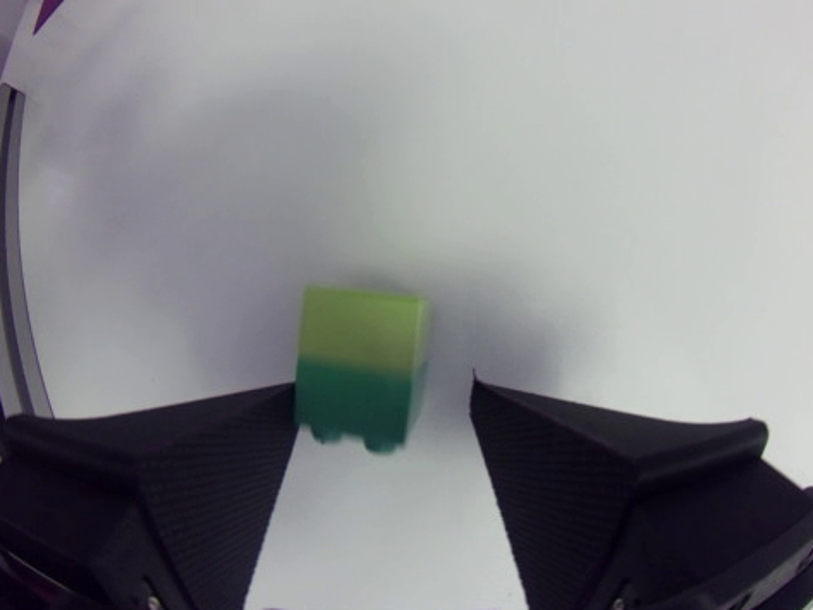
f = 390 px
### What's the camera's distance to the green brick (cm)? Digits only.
10.3

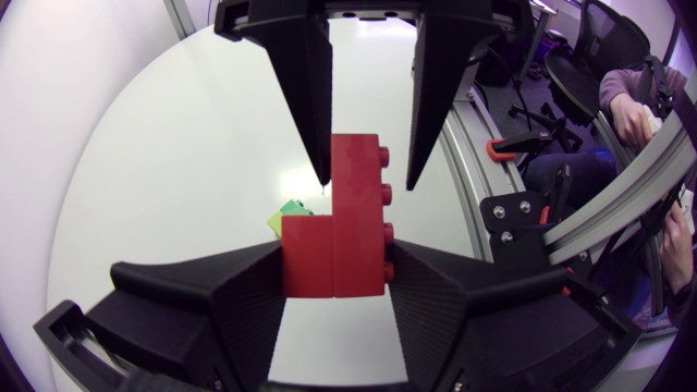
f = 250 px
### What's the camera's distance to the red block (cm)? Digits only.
8.3

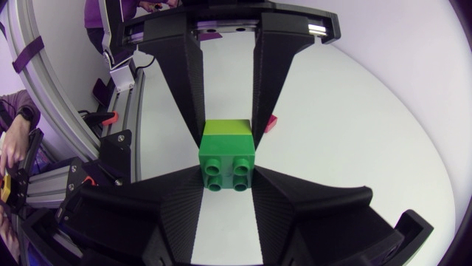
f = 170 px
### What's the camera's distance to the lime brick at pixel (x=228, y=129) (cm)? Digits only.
11.0

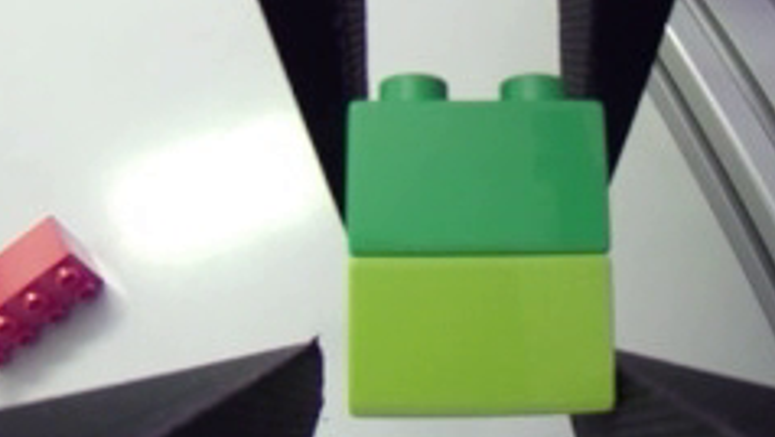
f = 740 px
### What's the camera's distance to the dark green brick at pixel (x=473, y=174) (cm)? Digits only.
8.9

